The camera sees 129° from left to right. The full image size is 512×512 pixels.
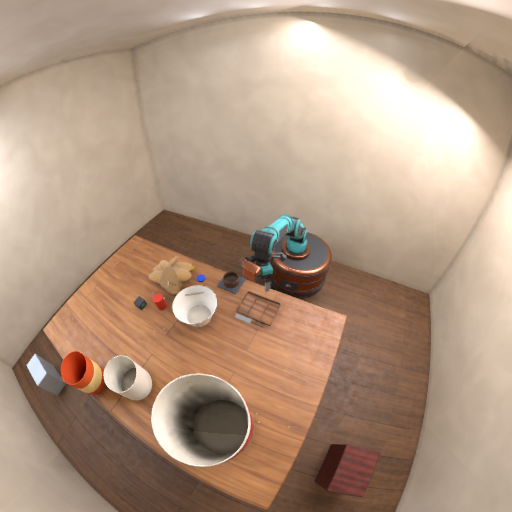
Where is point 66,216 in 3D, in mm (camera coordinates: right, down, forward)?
(-2124, -443, 1906)

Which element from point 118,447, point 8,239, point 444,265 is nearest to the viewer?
point 118,447

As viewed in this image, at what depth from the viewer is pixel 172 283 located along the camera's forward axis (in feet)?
4.432

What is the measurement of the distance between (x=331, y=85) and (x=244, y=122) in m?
0.906

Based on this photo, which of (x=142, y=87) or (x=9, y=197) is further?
(x=142, y=87)

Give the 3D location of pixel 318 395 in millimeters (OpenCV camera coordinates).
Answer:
(305, 681, 939)

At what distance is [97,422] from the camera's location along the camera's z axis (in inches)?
48.82

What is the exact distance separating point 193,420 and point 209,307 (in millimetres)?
651

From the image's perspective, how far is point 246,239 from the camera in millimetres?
2875

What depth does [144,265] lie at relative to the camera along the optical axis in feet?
5.110

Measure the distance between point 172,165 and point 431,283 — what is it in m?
3.553

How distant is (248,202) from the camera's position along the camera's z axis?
8.532ft

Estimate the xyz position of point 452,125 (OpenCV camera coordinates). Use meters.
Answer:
(1.536, -1.020, 1.093)

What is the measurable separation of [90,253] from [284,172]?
252.5 cm

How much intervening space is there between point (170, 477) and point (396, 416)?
6.081 ft

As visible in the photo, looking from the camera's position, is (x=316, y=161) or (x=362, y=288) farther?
(x=362, y=288)

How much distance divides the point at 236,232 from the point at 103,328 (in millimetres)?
2089

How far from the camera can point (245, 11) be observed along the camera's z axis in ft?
3.485

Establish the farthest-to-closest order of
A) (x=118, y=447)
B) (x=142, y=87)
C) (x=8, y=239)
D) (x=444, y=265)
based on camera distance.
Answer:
(x=142, y=87), (x=444, y=265), (x=8, y=239), (x=118, y=447)

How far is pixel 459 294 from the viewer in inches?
59.62

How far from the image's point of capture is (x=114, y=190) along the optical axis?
2.438m

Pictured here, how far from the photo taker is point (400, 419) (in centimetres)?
128.4
